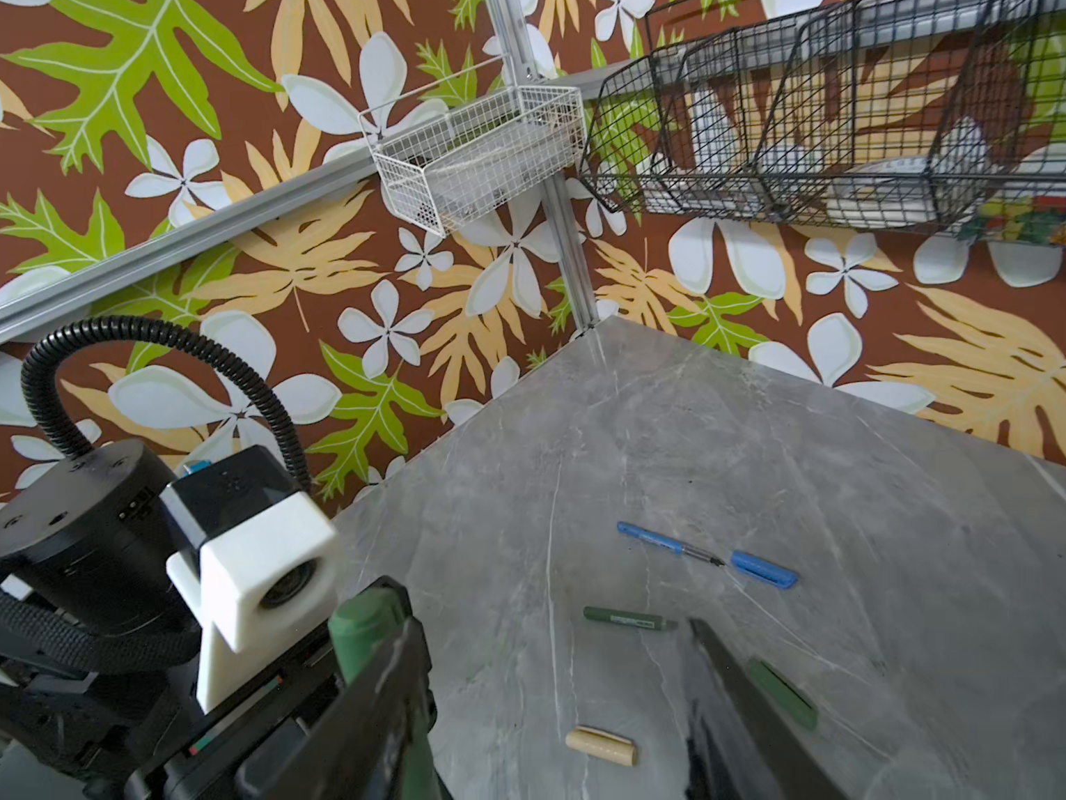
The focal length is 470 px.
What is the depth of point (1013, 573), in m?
0.40
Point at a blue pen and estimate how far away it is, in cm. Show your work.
Location: (635, 531)
Opposite edges: (617, 525), (725, 563)
Size in pixels = √((725 - 617)² + (563 - 525)²) = 114 px
True size ≈ 12.0 cm
Depth = focal length × true size / size in pixels = 470 × 12.0 / 114 = 49.5 cm
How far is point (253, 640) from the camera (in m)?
0.14
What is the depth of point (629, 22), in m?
0.57
